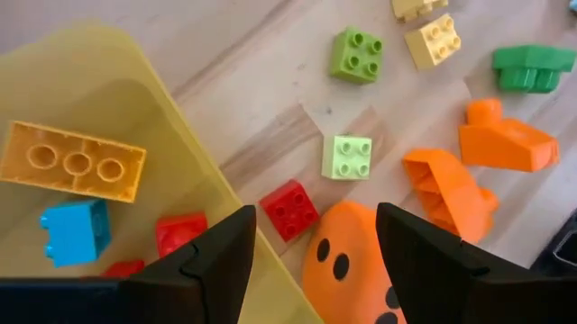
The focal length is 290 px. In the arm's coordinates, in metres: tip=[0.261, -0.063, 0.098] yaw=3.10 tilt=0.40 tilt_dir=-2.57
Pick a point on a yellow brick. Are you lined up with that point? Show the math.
Yellow brick: at (73, 162)
Where the gripper would land: (255, 172)
Gap right in the image ≈ -0.106 m
Gap up in the image ≈ 0.015 m
Image right, in the arm's axes = (cos(yaw), sin(yaw)) = (cos(3.10), sin(3.10)) = (-0.999, 0.042)
Image up, in the arm's axes = (-sin(yaw), cos(yaw)) = (-0.042, -0.999)
Move = gap right × image right + gap up × image up = -0.106 × (-0.999, 0.042) + 0.015 × (-0.042, -0.999) = (0.105, -0.019) m
Target = tip + move = (0.261, -0.063) + (0.105, -0.019) = (0.366, -0.082) m
Distance to move = √(0.105² + (-0.019)²) = 0.107 m
Lined up (within 0.02 m)? 0.107 ≥ 0.02, so no
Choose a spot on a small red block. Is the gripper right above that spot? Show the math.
Small red block: at (290, 210)
Where the gripper would land: (255, 172)
Gap right in the image ≈ 0.022 m
Gap up in the image ≈ -0.025 m
Image right, in the arm's axes = (cos(yaw), sin(yaw)) = (cos(3.10), sin(3.10)) = (-0.999, 0.042)
Image up, in the arm's axes = (-sin(yaw), cos(yaw)) = (-0.042, -0.999)
Move = gap right × image right + gap up × image up = 0.022 × (-0.999, 0.042) + (-0.025) × (-0.042, -0.999) = (-0.021, 0.026) m
Target = tip + move = (0.261, -0.063) + (-0.021, 0.026) = (0.240, -0.037) m
Distance to move = √((-0.021)² + 0.026²) = 0.033 m
Lined up (within 0.02 m)? 0.033 ≥ 0.02, so no
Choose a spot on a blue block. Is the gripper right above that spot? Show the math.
Blue block: at (73, 228)
Where the gripper would land: (255, 172)
Gap right in the image ≈ -0.105 m
Gap up in the image ≈ -0.019 m
Image right, in the arm's axes = (cos(yaw), sin(yaw)) = (cos(3.10), sin(3.10)) = (-0.999, 0.042)
Image up, in the arm's axes = (-sin(yaw), cos(yaw)) = (-0.042, -0.999)
Move = gap right × image right + gap up × image up = -0.105 × (-0.999, 0.042) + (-0.019) × (-0.042, -0.999) = (0.106, 0.015) m
Target = tip + move = (0.261, -0.063) + (0.106, 0.015) = (0.367, -0.048) m
Distance to move = √(0.106² + 0.015²) = 0.107 m
Lined up (within 0.02 m)? 0.107 ≥ 0.02, so no
